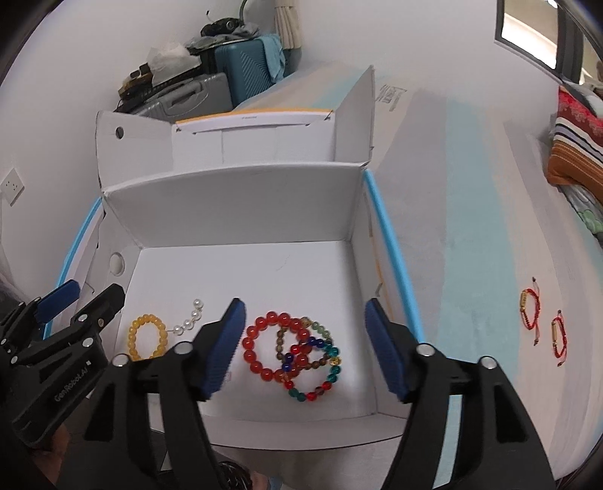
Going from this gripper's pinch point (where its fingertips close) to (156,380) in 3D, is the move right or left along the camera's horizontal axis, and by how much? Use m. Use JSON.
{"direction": "left", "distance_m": 0.052}

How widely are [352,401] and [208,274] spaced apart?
0.743ft

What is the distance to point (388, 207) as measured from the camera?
0.357 metres

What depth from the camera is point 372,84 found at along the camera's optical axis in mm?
195

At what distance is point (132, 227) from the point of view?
0.262m

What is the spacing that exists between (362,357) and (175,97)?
0.837 meters

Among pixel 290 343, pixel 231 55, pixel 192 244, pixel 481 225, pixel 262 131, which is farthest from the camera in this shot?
pixel 231 55

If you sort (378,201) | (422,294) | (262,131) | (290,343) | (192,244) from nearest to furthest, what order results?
1. (378,201)
2. (290,343)
3. (422,294)
4. (192,244)
5. (262,131)

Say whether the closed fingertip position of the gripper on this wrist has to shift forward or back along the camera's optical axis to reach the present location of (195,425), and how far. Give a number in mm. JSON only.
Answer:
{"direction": "back", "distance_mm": 89}

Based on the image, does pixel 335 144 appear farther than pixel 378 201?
Yes

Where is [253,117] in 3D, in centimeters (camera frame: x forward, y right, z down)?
(39.4, -10.6, -25.0)

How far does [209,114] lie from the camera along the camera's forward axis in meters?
0.699

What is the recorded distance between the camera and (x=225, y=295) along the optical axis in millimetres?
261

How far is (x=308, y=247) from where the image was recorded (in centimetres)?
30.4

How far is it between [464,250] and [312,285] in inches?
9.52

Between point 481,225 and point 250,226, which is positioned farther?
point 481,225

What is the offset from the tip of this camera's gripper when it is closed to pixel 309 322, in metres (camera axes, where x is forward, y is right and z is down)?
(0.106, 0.000, 0.044)

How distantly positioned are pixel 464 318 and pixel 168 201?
0.391 meters

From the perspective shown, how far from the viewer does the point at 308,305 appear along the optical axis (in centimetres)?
25.6

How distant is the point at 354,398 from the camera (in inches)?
7.53

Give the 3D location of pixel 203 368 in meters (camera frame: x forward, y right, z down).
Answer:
(0.063, -0.034, 0.040)

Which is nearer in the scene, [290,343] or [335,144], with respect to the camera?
[290,343]

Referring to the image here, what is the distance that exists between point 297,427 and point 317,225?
0.738 feet

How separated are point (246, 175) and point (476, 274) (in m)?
0.333

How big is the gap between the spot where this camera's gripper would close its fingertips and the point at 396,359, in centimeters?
6.7

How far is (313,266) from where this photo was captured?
286 millimetres

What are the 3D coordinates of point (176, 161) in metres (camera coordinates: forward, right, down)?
(0.410, -0.279, -0.177)
